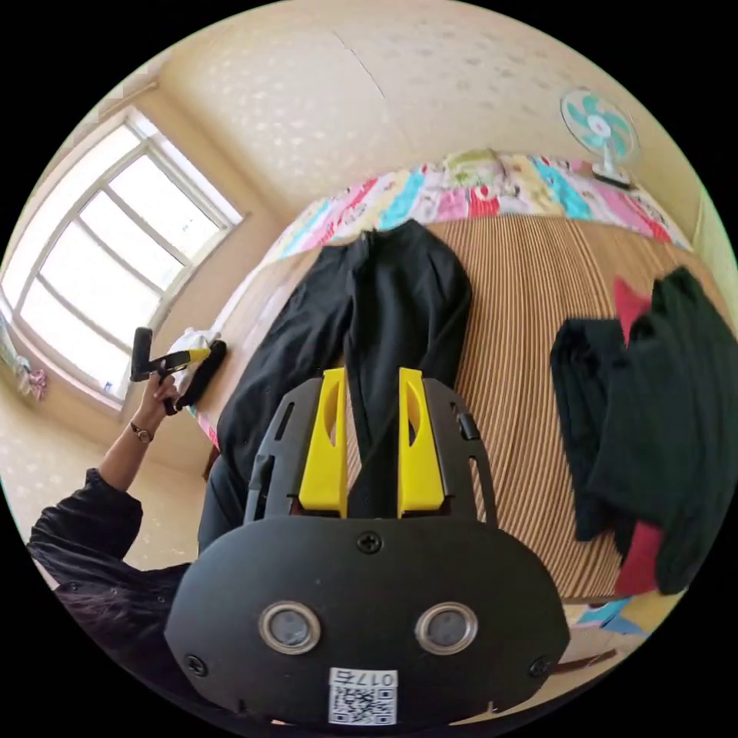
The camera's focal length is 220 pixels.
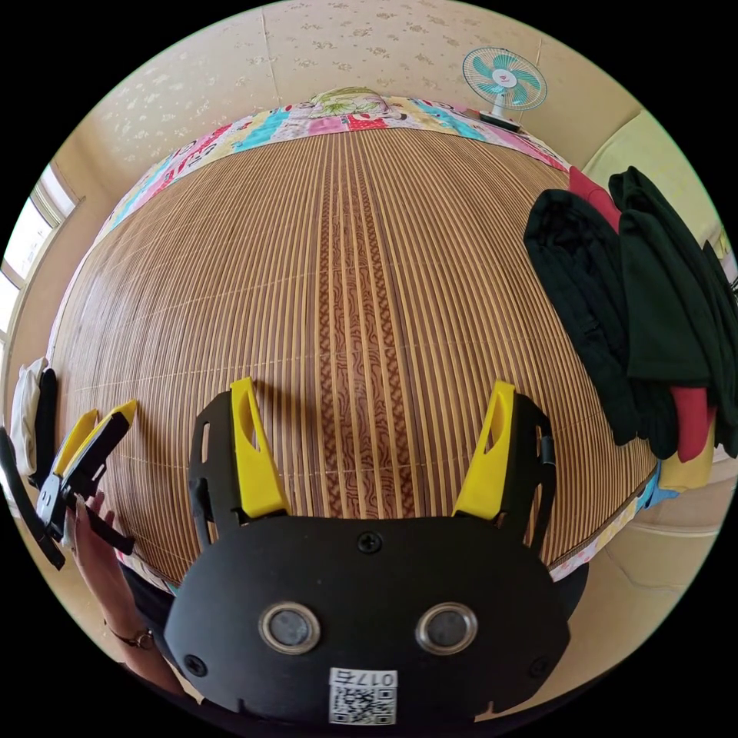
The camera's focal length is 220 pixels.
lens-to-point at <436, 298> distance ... 156 millimetres
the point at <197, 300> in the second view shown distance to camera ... 163 millimetres
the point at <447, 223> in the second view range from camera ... 180 millimetres
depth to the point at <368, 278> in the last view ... 162 millimetres
